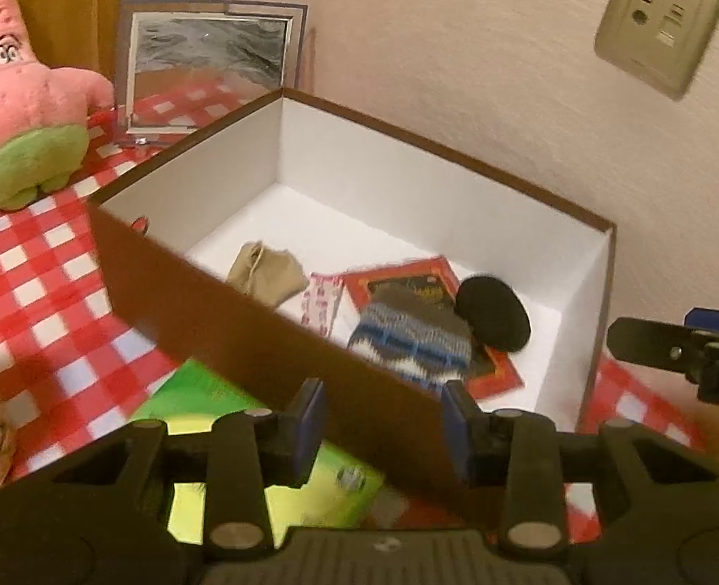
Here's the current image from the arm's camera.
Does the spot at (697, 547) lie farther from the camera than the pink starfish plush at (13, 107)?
Nope
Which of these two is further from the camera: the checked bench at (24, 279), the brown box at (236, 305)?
The checked bench
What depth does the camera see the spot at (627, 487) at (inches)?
Around 2.7 inches
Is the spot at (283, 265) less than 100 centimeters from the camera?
Yep
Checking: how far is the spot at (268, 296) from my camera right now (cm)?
Around 42.0 centimeters
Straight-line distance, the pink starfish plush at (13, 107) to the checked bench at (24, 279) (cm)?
Around 16.7 centimeters
